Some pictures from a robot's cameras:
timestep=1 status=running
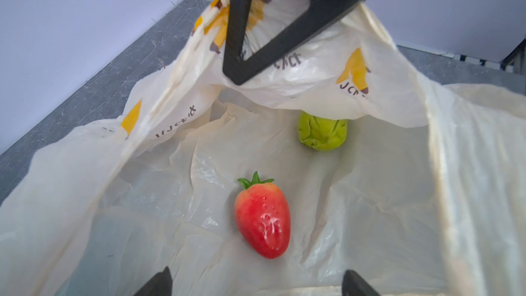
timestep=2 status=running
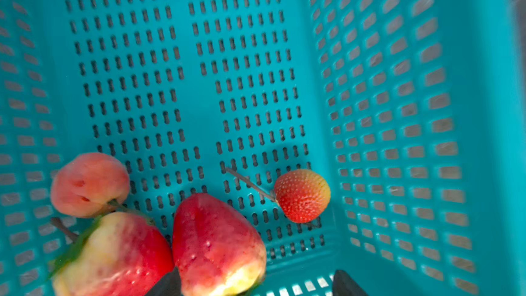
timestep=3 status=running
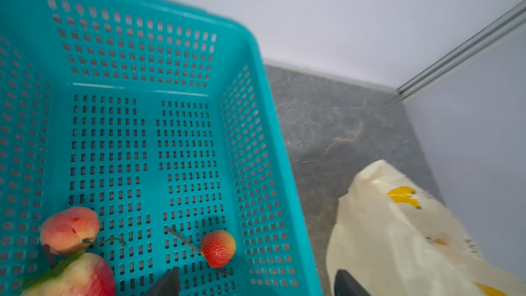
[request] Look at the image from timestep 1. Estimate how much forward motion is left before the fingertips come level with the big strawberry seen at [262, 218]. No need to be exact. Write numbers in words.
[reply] eleven centimetres
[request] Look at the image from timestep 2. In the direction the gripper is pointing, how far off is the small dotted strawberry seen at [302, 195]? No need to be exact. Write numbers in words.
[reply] six centimetres
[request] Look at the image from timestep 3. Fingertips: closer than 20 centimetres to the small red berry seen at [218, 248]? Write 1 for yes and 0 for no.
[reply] 1
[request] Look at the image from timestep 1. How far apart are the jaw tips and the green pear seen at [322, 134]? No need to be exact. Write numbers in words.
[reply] twenty centimetres
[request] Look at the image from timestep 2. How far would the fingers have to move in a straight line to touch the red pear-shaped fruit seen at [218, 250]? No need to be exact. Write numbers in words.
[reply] four centimetres
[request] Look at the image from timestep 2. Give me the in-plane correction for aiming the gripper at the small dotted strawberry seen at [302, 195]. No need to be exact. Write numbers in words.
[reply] four centimetres right, one centimetre up
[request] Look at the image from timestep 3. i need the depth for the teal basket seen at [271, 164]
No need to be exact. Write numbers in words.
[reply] twenty-three centimetres
